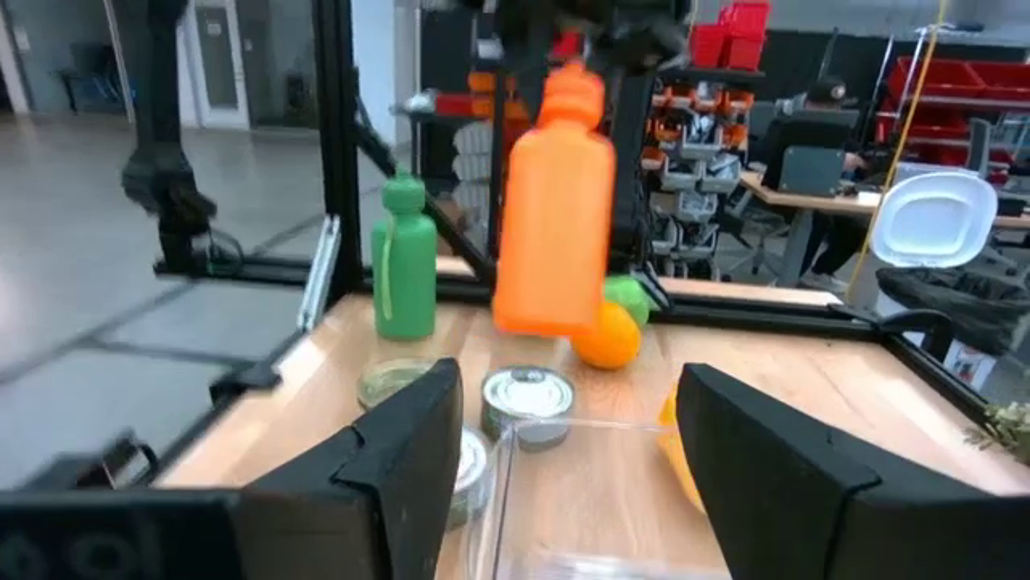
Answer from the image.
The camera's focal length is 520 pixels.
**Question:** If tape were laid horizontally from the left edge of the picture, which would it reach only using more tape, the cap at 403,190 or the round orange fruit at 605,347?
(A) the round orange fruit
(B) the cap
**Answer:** (A)

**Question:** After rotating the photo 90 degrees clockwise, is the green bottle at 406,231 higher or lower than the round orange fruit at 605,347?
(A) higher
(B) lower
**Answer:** (A)

